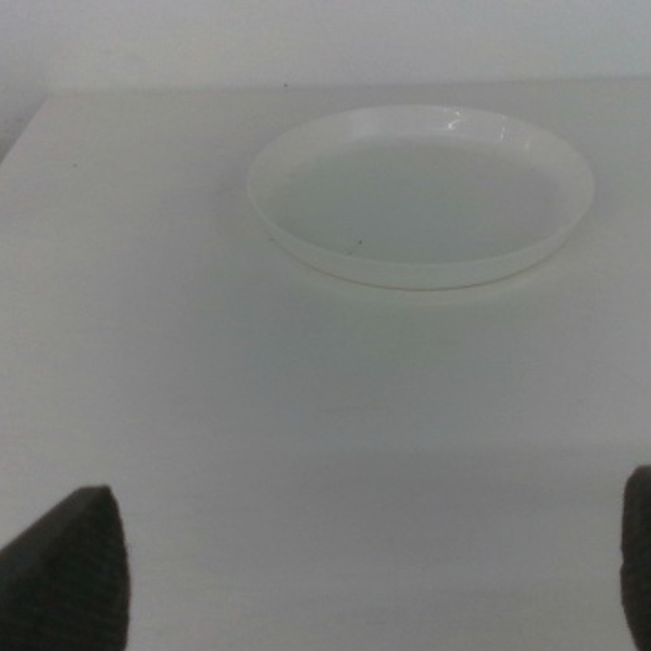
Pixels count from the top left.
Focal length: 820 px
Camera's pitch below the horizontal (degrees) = 37 deg
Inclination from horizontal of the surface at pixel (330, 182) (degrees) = 1 deg
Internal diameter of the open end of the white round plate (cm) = 18 cm
